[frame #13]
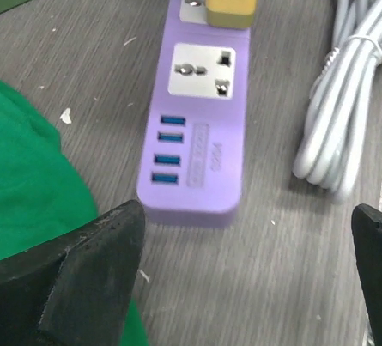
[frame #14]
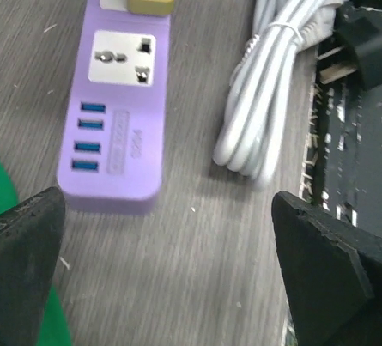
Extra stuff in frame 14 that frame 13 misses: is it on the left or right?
Right
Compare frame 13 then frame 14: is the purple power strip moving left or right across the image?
Left
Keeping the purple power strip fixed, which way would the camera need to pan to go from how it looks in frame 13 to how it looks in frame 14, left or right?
Right
